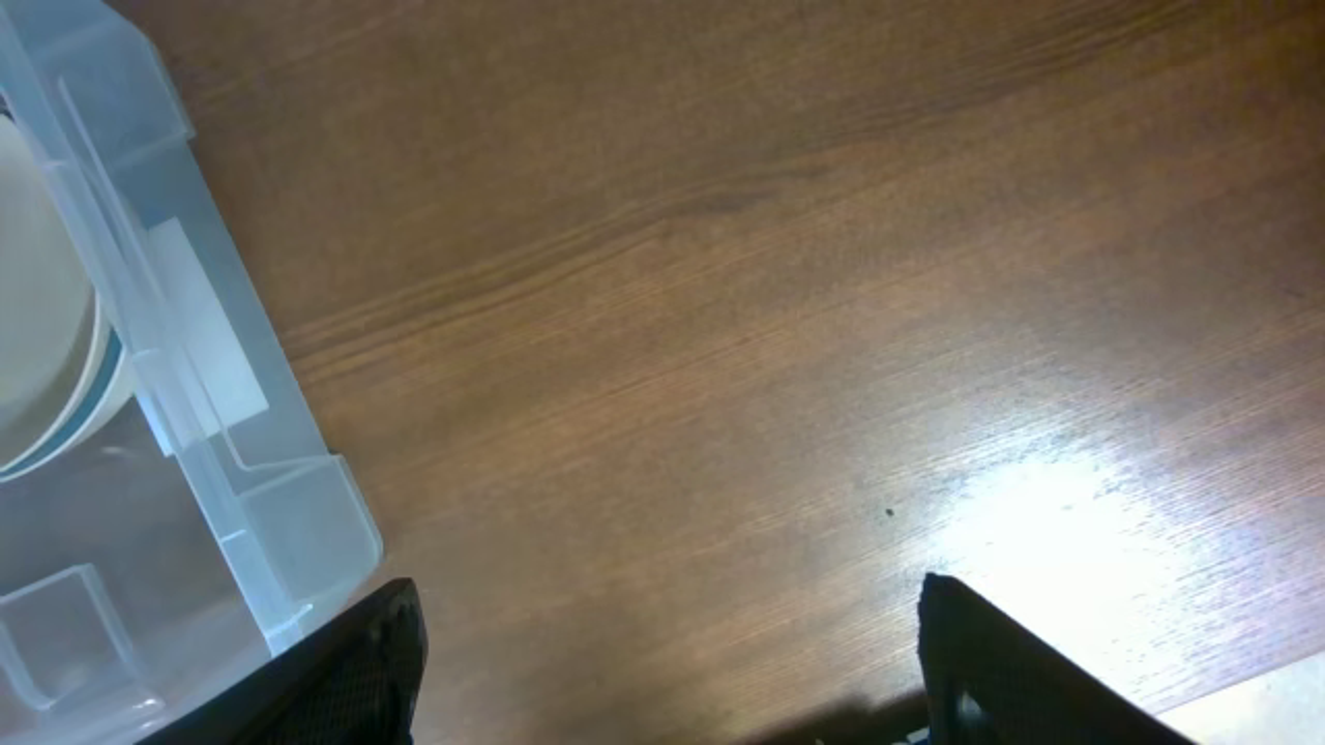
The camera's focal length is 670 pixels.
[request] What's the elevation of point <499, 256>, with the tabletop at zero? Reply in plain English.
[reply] It's 0.0 centimetres up.
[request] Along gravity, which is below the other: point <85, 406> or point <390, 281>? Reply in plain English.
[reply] It's point <390, 281>.
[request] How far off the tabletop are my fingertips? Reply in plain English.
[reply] I'd estimate 30.2 centimetres.
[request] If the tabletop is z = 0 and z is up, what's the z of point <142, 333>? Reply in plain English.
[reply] It's 12.8 centimetres up.
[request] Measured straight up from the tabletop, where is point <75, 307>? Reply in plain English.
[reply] It's 3.2 centimetres up.
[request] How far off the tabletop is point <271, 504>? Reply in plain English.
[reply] It's 4.3 centimetres up.
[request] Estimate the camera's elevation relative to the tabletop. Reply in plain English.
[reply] It's 39.6 centimetres up.
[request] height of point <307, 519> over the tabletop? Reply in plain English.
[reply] It's 3.3 centimetres up.
